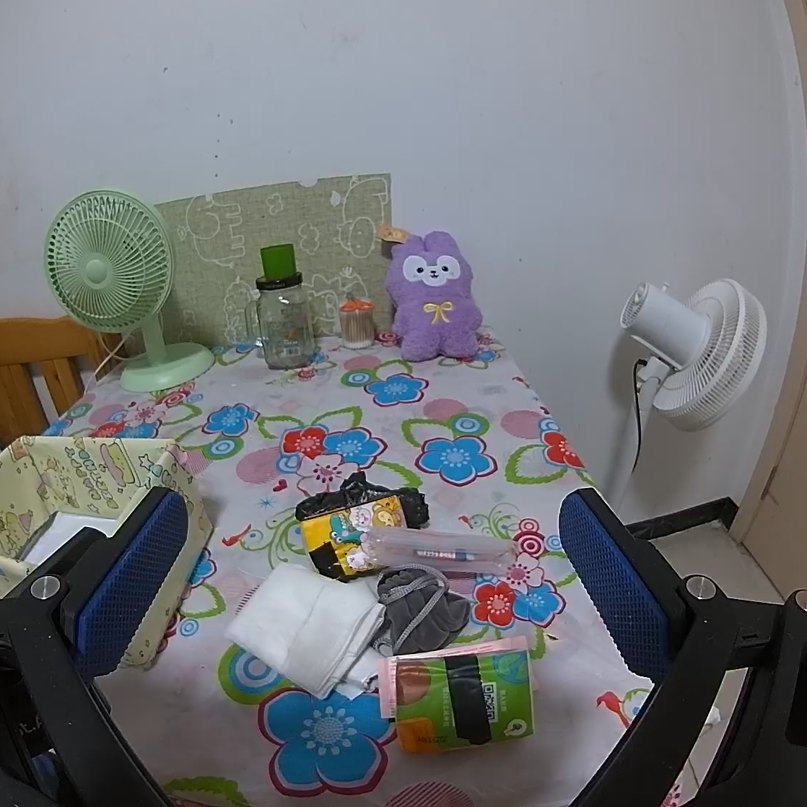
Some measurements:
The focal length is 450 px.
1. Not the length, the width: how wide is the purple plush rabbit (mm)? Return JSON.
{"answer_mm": 124}
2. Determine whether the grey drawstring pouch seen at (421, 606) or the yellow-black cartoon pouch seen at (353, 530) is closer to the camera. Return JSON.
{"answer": "grey drawstring pouch"}
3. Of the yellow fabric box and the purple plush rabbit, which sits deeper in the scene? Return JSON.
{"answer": "purple plush rabbit"}
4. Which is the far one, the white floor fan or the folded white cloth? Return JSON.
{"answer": "white floor fan"}
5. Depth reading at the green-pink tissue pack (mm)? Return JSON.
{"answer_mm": 180}
